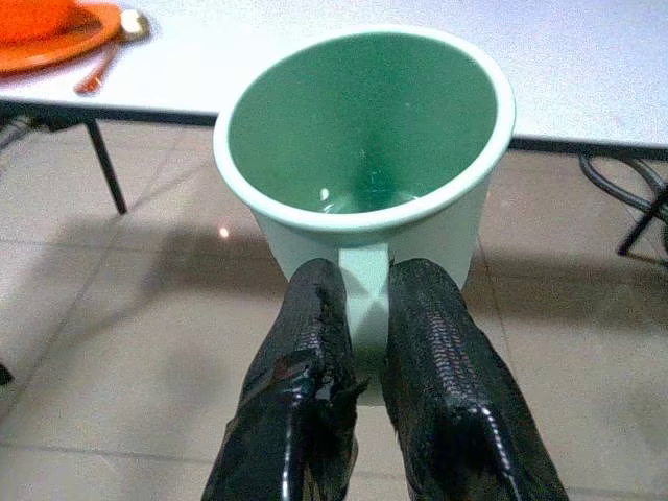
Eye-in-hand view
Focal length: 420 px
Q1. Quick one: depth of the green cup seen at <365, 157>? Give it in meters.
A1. 0.166

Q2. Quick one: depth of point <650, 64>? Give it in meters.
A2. 0.433

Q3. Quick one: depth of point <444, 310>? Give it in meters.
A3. 0.070

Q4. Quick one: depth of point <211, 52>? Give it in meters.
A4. 0.430

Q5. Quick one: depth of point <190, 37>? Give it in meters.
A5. 0.458

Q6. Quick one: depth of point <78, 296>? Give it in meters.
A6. 1.000

